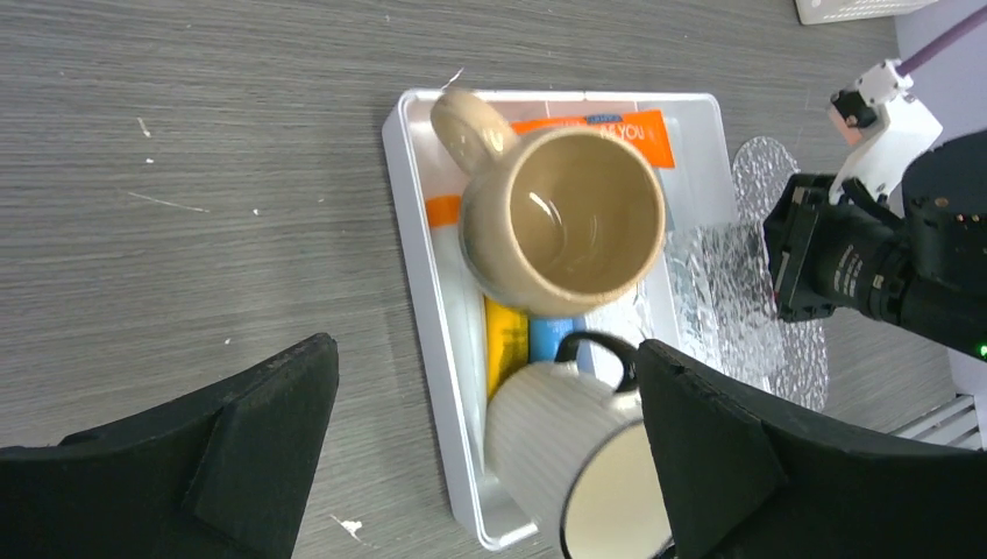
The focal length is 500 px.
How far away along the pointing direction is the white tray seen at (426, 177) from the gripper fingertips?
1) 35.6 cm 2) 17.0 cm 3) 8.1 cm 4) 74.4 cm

2

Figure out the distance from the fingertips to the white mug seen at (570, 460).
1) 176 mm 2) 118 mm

2

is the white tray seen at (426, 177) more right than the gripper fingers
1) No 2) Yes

1

